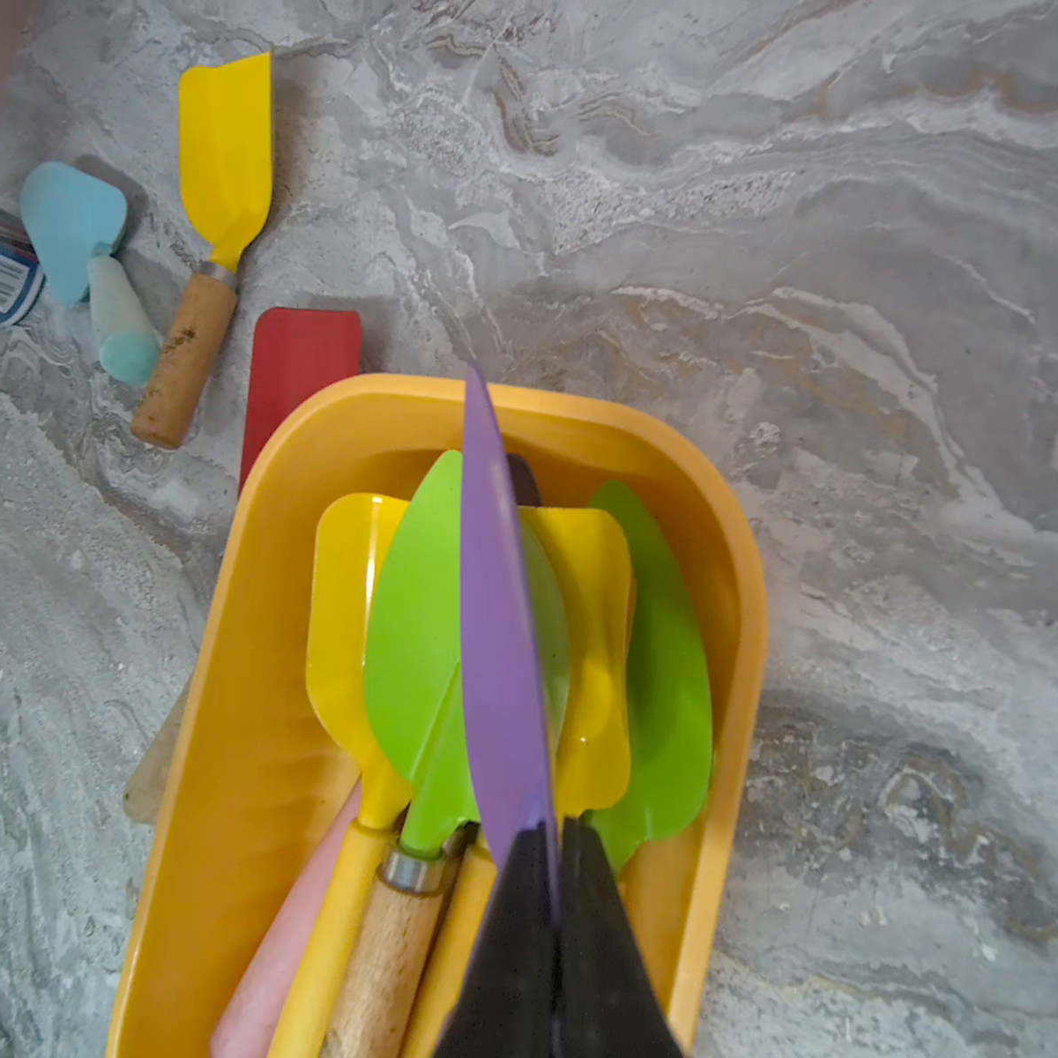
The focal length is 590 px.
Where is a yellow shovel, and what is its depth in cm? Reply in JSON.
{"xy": [220, 93], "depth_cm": 30.0}
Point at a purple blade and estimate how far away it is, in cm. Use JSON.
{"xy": [515, 806], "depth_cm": 10.4}
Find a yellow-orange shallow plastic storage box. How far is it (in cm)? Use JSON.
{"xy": [262, 777], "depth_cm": 20.5}
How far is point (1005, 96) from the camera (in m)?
0.182
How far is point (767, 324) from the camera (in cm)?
20.0
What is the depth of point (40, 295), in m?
0.382
